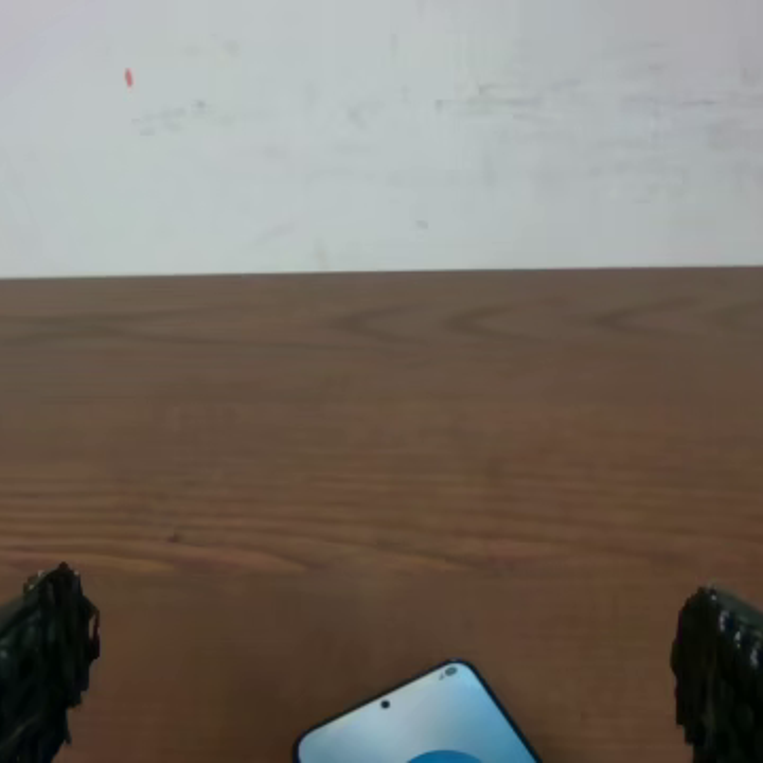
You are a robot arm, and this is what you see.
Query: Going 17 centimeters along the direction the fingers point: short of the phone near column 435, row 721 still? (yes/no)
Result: no
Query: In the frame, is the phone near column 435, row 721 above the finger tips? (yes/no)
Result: no
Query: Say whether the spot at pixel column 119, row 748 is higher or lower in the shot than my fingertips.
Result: lower
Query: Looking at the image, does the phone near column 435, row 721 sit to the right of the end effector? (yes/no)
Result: yes
